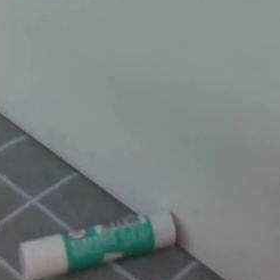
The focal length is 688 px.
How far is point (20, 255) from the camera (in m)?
0.35
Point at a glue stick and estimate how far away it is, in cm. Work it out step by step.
Pixel: (98, 244)
Opposite edges: (20, 264), (174, 225)
Span in pixels = sqrt((174 - 20)^2 + (264 - 225)^2) = 159 px
True span: about 8.2 cm
Depth = focal length * true span / span in pixels = 688 * 8.2 / 159 = 35.5 cm
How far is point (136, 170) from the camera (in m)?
0.38
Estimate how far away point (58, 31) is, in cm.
37.0
